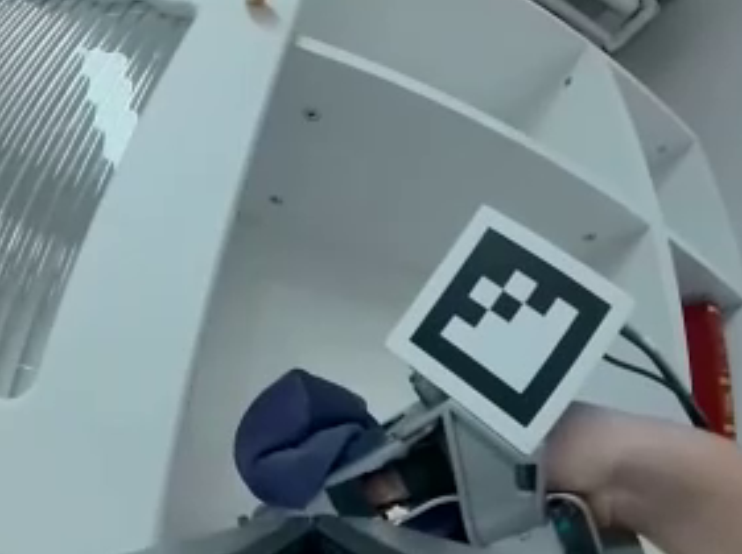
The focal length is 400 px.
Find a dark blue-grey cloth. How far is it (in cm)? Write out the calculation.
Position in the image: (304, 428)
Opposite edges: (243, 482), (350, 392)
Apparent size = sqrt((350 - 243)**2 + (482 - 392)**2) = 140 px
True size ~ 6.9 cm
Depth = focal length * true size / apparent size = 400 * 6.9 / 140 = 19.7 cm
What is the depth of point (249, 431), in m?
0.182
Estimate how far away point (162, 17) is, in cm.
20.0
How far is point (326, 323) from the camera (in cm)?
45.6
